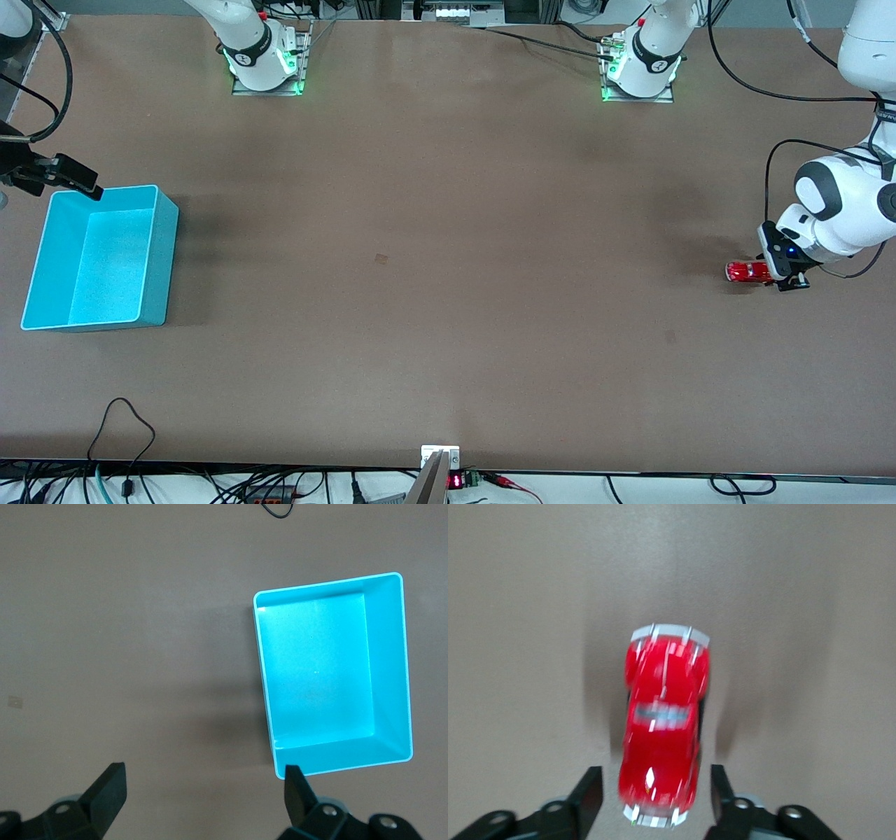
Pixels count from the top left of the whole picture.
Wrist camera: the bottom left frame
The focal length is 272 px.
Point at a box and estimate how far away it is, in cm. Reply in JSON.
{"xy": [318, 679], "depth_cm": 54.7}
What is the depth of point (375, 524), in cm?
51.6
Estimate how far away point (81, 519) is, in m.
0.511
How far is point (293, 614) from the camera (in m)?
0.531
